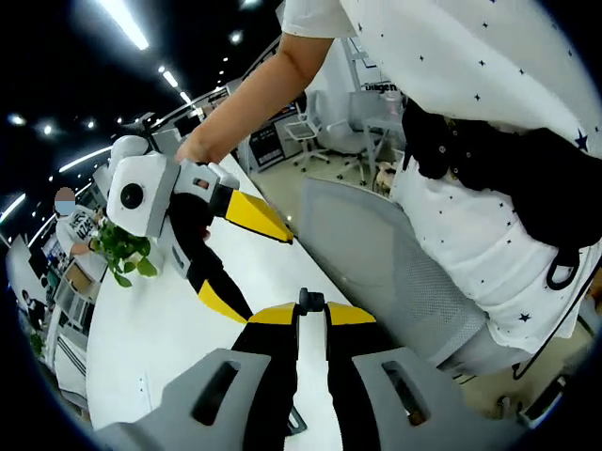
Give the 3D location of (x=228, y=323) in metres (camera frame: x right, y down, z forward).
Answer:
(-0.176, 0.232, 0.369)

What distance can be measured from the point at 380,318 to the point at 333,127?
82.80 inches

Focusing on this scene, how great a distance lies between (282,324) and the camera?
0.269 feet

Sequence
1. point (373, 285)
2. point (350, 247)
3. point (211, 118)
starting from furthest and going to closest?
1. point (350, 247)
2. point (373, 285)
3. point (211, 118)

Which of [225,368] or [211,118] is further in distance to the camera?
[211,118]

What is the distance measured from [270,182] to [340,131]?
1.141 meters

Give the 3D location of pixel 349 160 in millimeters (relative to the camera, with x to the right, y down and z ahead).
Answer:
(519, -730, 2401)

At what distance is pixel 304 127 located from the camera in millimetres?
2253

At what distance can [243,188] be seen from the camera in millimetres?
876

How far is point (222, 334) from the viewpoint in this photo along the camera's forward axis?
0.350 meters

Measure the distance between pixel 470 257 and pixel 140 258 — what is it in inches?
31.65

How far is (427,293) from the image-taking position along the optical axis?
22.0 cm

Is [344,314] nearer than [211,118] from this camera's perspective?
Yes

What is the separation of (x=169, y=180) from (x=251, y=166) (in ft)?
9.713

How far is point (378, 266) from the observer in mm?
319

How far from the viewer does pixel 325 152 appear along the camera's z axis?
2722 millimetres

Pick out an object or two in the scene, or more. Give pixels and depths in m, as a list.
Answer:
- stopper (309, 302): 0.120 m

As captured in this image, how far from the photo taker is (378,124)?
1320mm
